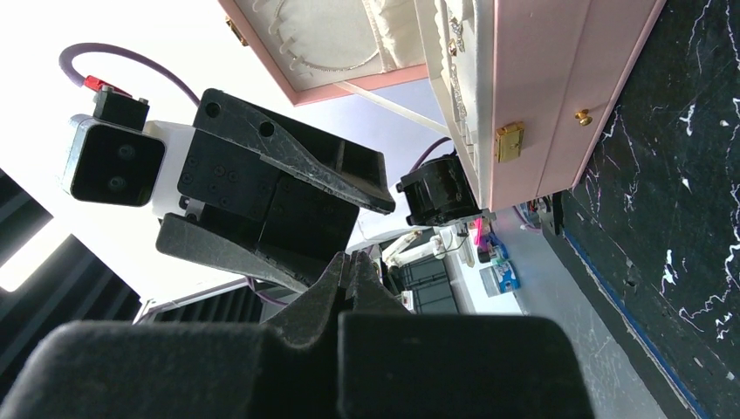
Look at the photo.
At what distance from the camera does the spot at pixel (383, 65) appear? ~41.7 cm
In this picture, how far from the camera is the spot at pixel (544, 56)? ~17.9 cm
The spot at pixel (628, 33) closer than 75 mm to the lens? no
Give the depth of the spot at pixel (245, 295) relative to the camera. ~377.6 cm
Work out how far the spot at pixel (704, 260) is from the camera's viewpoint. ~19.8 cm
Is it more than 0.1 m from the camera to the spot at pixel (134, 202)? yes
